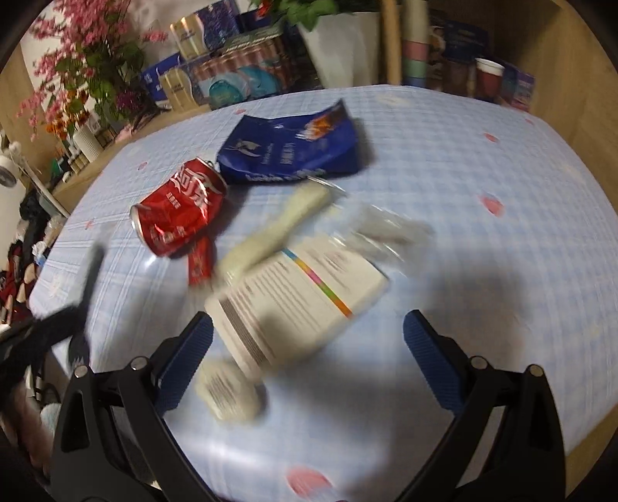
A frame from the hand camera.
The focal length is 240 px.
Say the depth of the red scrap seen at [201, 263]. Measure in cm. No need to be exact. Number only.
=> 19
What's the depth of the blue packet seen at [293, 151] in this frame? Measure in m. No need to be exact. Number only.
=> 0.25
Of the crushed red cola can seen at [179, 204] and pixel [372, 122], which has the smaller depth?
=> crushed red cola can seen at [179, 204]
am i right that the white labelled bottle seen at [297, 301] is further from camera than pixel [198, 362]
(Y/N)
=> Y
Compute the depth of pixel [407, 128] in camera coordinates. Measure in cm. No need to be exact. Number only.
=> 27
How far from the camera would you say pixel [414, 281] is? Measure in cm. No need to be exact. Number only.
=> 16
